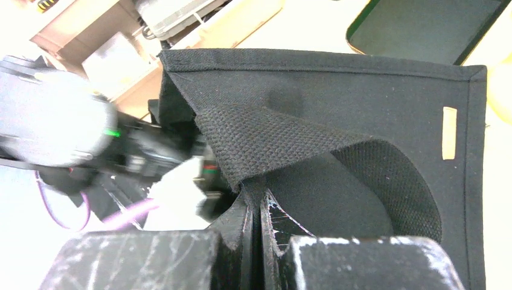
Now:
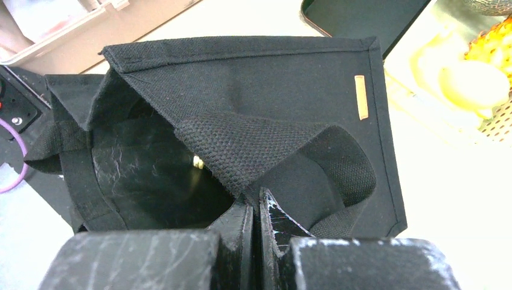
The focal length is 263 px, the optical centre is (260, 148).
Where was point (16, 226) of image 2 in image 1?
hidden
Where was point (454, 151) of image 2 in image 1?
out of view
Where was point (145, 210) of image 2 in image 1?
hidden
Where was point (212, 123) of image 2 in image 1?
moved
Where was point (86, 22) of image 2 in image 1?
[143, 78]
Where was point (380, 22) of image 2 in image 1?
[438, 40]
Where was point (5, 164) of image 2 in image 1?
[83, 203]
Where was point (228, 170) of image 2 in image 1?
moved
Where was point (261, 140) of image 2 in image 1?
moved
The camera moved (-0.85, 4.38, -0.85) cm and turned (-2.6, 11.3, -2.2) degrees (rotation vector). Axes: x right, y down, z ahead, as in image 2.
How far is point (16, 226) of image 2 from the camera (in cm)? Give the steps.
In image 1: hidden, so can't triangulate
Estimated depth ≈ 42.7 cm
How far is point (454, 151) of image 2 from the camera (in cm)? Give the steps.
In image 1: out of view, so can't triangulate
Estimated depth ≈ 43.3 cm
